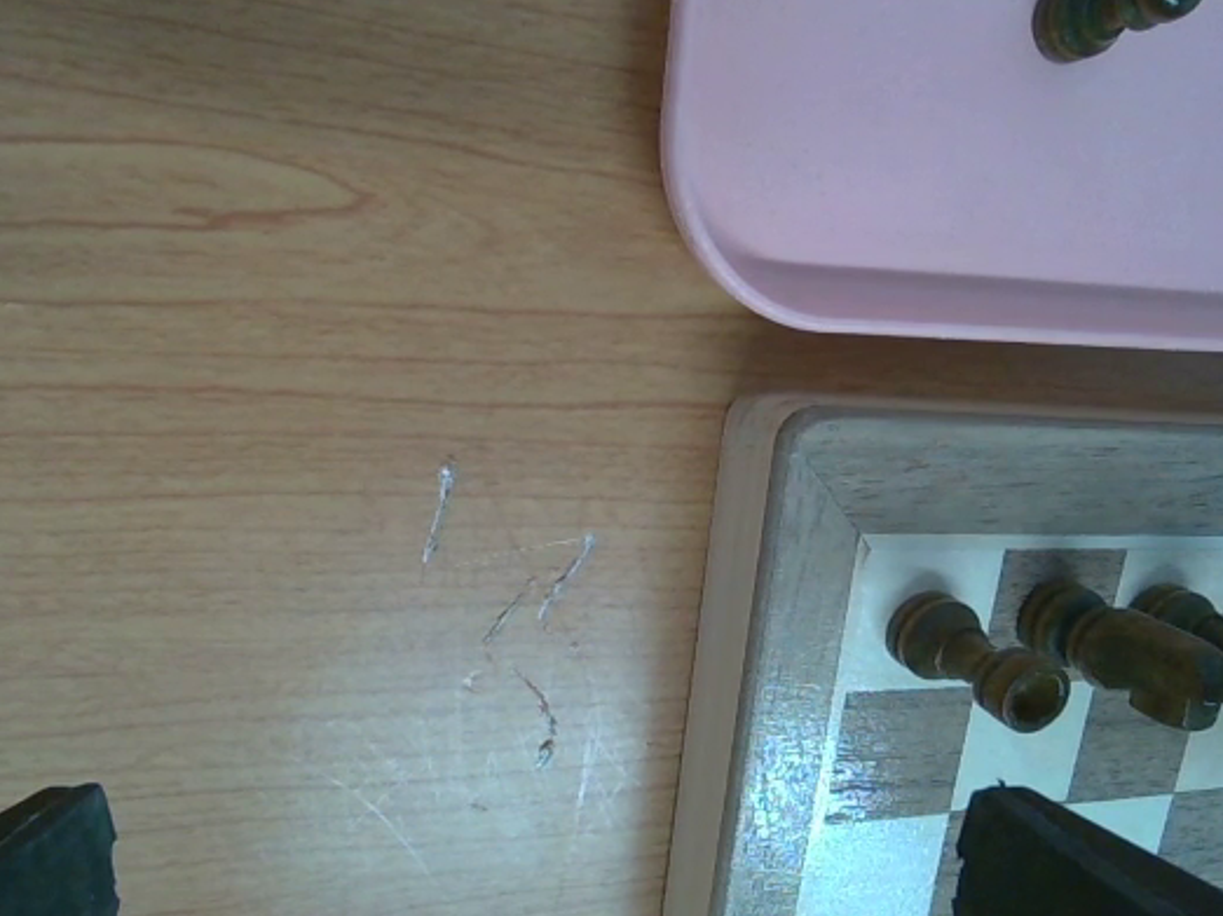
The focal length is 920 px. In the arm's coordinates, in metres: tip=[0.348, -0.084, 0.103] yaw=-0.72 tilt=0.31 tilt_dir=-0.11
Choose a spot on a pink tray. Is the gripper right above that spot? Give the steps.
Pink tray: pixel (884, 169)
Spot straight below the gripper: (420, 575)
Gap right in the image ≈ 0.092 m
Gap up in the image ≈ 0.077 m
Image right, in the arm's axes = (cos(yaw), sin(yaw)) = (cos(-0.72), sin(-0.72)) = (0.752, -0.659)
Image up, in the arm's axes = (-sin(yaw), cos(yaw)) = (0.659, 0.752)
Move = gap right × image right + gap up × image up = 0.092 × (0.752, -0.659) + 0.077 × (0.659, 0.752) = (0.120, -0.003) m
Target = tip + move = (0.348, -0.084) + (0.120, -0.003) = (0.468, -0.087) m
Length of the move = √(0.120² + (-0.003)²) = 0.120 m
Lined up (within 0.02 m)? 0.120 ≥ 0.02, so no
